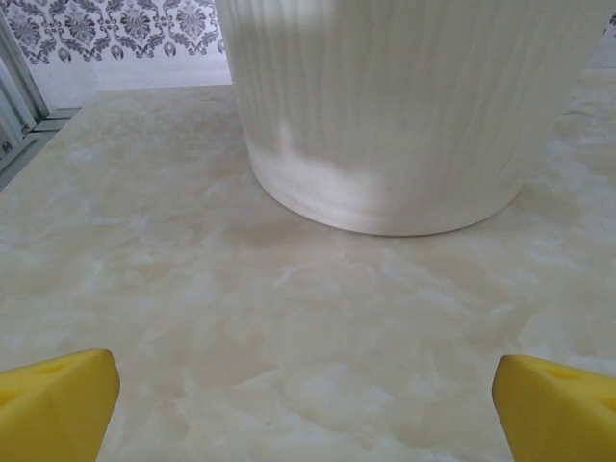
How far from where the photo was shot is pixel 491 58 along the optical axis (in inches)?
6.28

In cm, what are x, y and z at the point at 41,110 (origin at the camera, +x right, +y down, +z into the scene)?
(-31.1, -14.9, 44.9)

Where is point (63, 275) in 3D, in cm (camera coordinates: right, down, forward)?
(-14.5, 2.5, 22.7)

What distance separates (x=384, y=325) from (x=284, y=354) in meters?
0.053

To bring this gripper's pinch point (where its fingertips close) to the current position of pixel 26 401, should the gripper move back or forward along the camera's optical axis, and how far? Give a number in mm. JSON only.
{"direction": "back", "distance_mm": 28}

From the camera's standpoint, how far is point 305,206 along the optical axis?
247mm

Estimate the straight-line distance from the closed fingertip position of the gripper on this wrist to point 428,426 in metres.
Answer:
0.092

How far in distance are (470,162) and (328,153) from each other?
0.076 meters

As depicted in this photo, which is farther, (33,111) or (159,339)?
(33,111)

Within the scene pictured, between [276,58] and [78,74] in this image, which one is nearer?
[276,58]

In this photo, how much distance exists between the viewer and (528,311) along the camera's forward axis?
7.68 inches

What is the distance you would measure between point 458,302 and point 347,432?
0.091 metres

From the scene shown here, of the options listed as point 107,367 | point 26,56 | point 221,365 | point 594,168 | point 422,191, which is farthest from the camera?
point 26,56

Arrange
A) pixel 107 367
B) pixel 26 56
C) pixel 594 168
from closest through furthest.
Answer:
pixel 107 367 → pixel 594 168 → pixel 26 56

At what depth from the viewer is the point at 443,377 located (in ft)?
0.559

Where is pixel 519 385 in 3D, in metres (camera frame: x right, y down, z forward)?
(0.049, 0.034, 0.084)

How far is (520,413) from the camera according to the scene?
84 mm

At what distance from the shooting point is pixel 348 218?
23.6cm

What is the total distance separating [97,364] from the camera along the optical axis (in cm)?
8.7

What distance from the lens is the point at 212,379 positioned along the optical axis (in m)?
0.175

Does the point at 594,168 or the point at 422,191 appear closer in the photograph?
the point at 422,191

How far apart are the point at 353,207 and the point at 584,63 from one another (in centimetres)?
13.8

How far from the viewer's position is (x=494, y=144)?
198 millimetres

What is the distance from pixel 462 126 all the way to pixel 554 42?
0.049m

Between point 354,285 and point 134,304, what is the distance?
0.123 meters

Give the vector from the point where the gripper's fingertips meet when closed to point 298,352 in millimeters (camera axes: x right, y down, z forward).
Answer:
(-2, 23, 89)

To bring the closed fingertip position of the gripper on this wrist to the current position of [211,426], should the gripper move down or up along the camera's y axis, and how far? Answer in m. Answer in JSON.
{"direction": "down", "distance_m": 0.047}
